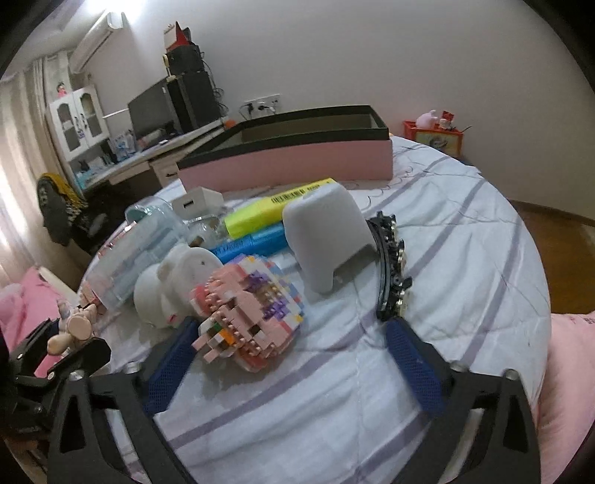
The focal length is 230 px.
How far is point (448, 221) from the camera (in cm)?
15.5
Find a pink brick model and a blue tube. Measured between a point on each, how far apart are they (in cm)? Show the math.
Pink brick model: pixel (255, 311), depth ≈ 10.0 cm
Blue tube: pixel (267, 241), depth ≈ 17.0 cm
Difference in the image plane ≈ 3.6 cm
Depth difference = 17.0 - 10.0 = 7.0 cm
Total distance = √(difference in the image plane² + depth difference²) = √(3.6² + 7.0²) = 7.9 cm
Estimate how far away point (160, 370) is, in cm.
6.7
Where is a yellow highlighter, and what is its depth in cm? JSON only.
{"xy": [261, 214], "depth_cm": 17.7}
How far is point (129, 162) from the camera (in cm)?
107.9
